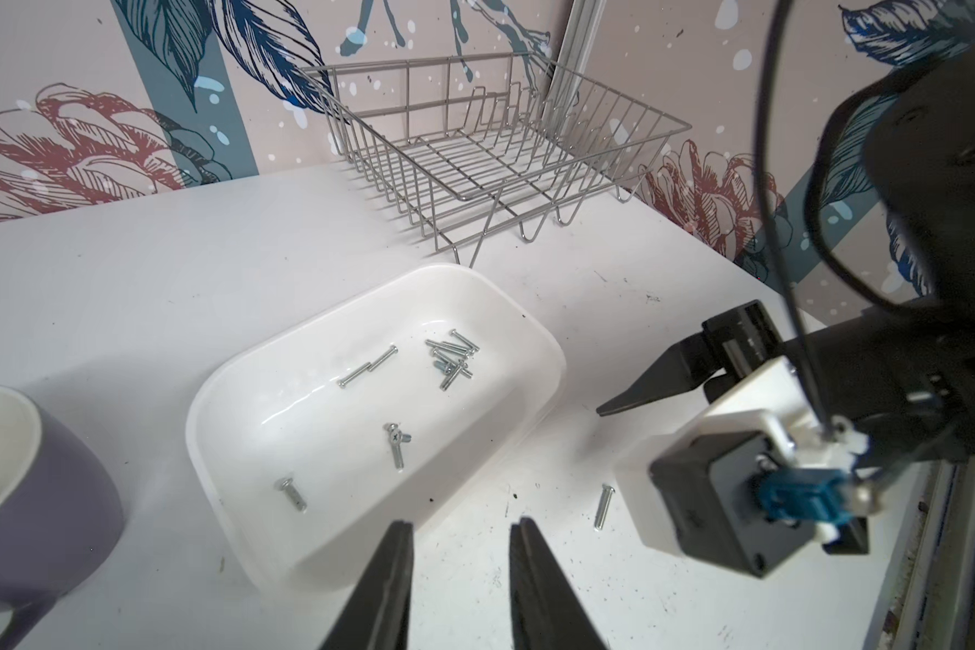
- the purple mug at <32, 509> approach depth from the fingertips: 4.7 cm
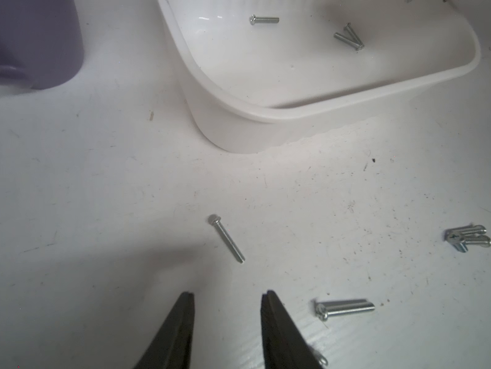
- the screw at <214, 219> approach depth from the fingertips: 5.8 cm
